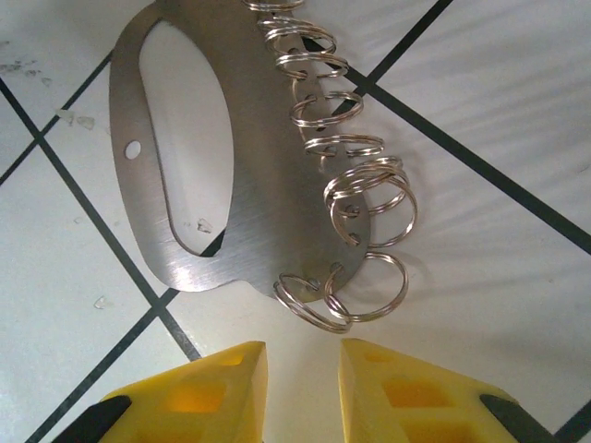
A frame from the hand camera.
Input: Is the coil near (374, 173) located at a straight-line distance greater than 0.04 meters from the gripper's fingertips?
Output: Yes.
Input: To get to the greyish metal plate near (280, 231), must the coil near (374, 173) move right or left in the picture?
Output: left
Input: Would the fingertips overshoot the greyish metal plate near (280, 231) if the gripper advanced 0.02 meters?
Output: No.
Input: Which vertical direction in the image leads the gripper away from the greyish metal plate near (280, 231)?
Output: down
